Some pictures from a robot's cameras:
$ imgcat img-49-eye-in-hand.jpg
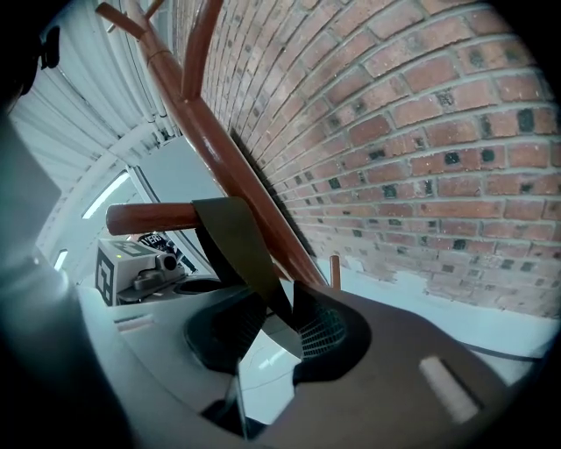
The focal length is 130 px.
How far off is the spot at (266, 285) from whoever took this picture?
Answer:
94 mm
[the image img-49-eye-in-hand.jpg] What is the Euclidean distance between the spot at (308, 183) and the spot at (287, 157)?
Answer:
142 mm
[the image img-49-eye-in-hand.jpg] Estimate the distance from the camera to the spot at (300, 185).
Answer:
596 mm
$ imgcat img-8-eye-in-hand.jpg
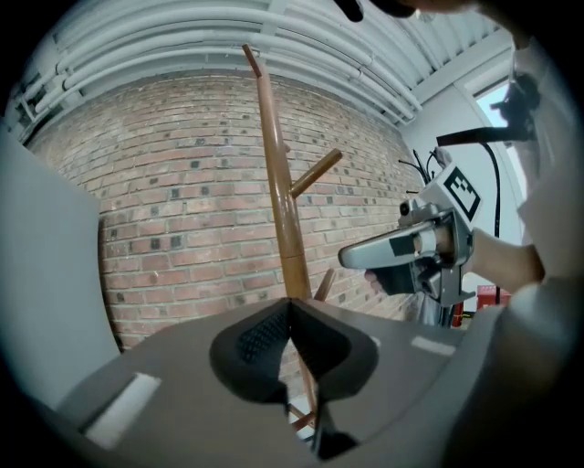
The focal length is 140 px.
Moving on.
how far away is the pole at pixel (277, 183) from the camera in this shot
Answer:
175 mm
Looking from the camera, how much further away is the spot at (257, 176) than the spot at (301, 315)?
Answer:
438 mm
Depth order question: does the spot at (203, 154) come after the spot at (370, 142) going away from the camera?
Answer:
No
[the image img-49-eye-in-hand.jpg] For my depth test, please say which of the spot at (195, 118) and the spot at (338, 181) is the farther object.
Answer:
The spot at (338, 181)
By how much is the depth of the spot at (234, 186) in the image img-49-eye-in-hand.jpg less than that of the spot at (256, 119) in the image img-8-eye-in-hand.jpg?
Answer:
469 mm
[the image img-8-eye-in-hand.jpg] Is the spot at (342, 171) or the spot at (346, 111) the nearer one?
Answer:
The spot at (342, 171)
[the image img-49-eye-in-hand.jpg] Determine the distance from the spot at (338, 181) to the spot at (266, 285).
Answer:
430 mm
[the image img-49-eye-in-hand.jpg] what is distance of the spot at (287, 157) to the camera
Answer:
529 mm
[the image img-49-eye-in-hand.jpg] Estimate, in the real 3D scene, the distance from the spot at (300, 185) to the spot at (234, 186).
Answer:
528 mm
